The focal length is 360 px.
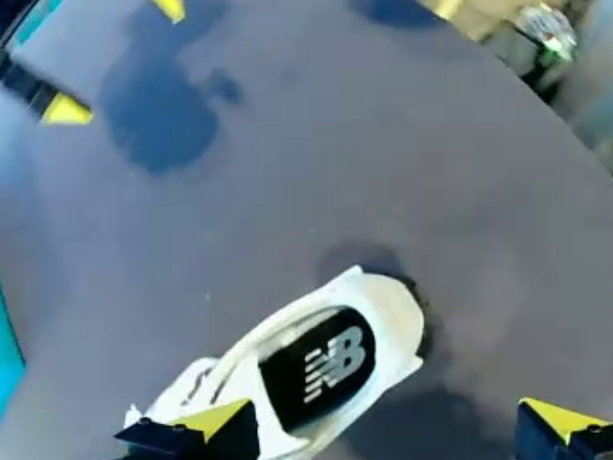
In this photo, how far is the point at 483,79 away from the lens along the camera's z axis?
308mm

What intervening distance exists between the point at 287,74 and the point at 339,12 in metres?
0.103

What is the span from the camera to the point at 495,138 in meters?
0.291

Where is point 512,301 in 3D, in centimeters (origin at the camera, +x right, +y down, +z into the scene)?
(16.5, 5.6, 25.5)

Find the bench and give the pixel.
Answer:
[359, 157]

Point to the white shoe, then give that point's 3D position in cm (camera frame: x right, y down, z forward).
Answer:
(325,371), at (1.0, 9.5, 23.3)

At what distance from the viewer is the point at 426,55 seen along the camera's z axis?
325 mm

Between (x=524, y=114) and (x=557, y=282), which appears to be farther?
(x=524, y=114)

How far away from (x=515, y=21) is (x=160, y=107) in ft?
3.226

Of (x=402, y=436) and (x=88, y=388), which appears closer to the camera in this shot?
(x=402, y=436)

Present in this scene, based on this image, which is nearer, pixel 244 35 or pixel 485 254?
pixel 485 254

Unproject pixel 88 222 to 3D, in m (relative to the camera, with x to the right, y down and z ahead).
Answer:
(-0.248, -0.015, 0.357)

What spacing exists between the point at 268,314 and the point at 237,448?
0.200m

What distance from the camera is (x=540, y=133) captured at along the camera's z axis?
284 millimetres

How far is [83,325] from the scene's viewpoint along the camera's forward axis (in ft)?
1.079

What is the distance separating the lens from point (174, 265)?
320 millimetres

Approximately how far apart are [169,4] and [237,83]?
164mm

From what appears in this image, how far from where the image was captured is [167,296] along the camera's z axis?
0.314m

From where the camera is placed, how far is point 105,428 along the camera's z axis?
11.73 inches
